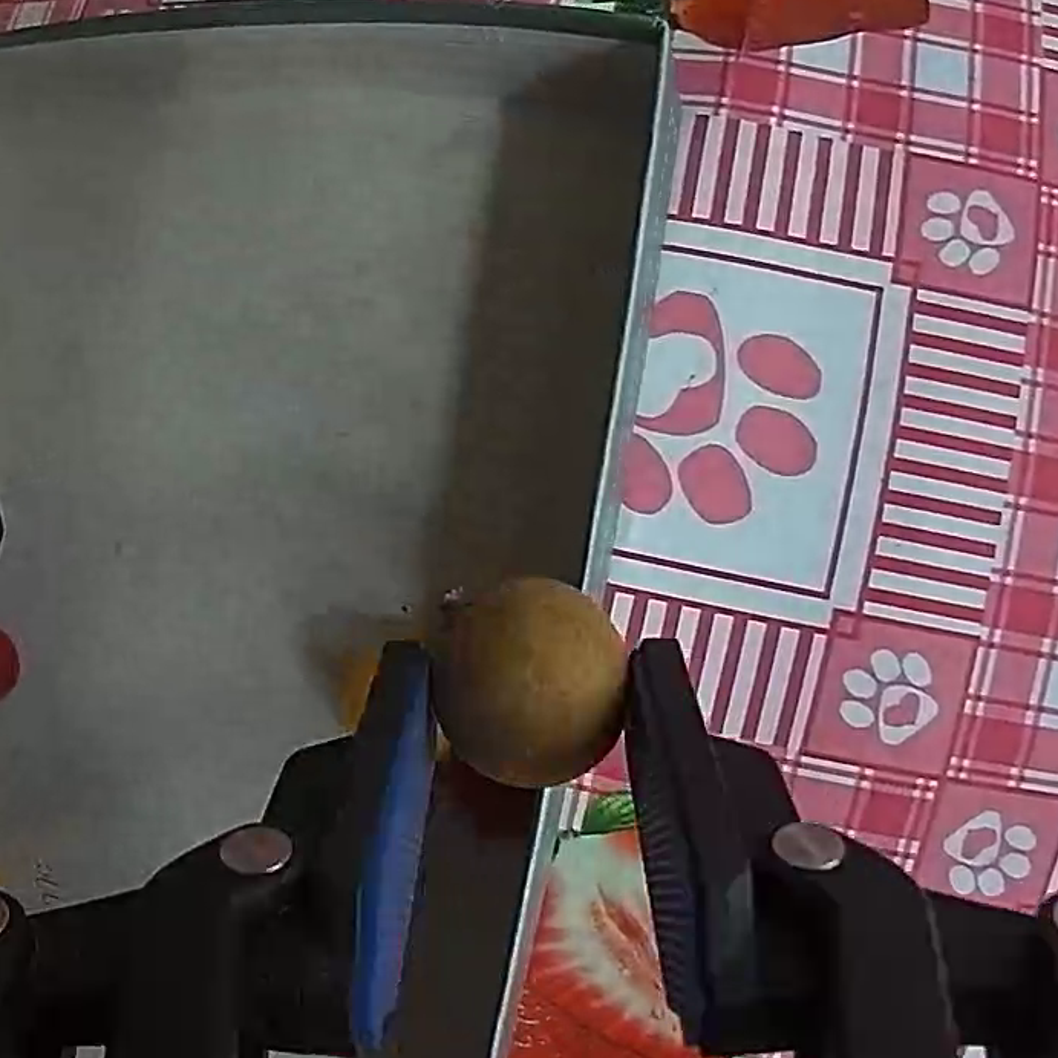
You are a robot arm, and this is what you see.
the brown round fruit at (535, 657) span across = 22 millimeters
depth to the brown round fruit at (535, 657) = 107 millimeters
